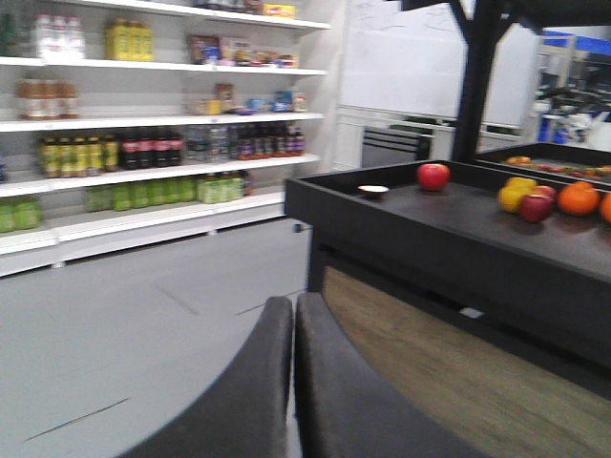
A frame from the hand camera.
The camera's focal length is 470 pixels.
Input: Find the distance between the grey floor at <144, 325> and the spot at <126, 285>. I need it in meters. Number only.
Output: 0.39
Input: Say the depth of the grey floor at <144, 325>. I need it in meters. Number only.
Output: 1.90
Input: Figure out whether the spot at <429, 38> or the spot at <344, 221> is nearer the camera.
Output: spot at <344, 221>
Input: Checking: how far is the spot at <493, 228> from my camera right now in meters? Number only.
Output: 1.13
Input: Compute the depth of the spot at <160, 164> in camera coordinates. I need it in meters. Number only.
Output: 2.80
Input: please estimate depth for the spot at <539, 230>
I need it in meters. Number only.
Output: 1.14
